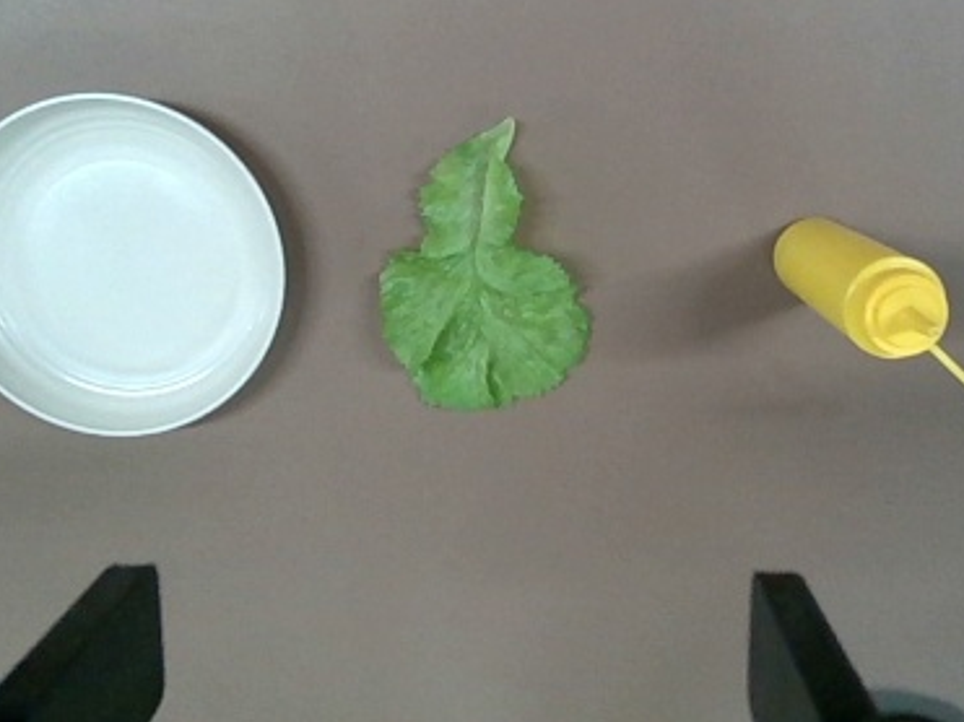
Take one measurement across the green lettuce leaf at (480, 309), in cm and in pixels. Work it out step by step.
Real size ≈ 13.9 cm
Edges: (429, 178), (515, 398)
Apparent size = √((515 − 429)² + (398 − 178)²) = 236 px
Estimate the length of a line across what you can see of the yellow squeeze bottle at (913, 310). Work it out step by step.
Real size ≈ 4.3 cm
Edges: (888, 357), (934, 273)
Apparent size = √((934 − 888)² + (357 − 273)²) = 96 px
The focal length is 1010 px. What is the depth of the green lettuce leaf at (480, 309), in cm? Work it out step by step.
Distance from the camera = focal length × real size ÷ apparent size = 1010 × 13.9 ÷ 236 = 59.5 cm
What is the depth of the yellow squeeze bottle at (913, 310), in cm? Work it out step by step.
Distance from the camera = focal length × real size ÷ apparent size = 1010 × 4.3 ÷ 96 = 45.2 cm
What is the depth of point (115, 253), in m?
0.58
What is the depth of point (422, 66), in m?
0.57
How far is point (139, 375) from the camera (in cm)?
59.3
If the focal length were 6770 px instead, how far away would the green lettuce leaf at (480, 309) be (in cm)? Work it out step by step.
Distance from the camera = focal length × real size ÷ apparent size = 6770 × 13.9 ÷ 236 = 398.7 cm
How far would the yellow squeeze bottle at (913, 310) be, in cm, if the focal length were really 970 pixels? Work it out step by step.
Distance from the camera = focal length × real size ÷ apparent size = 970 × 4.3 ÷ 96 = 43.4 cm
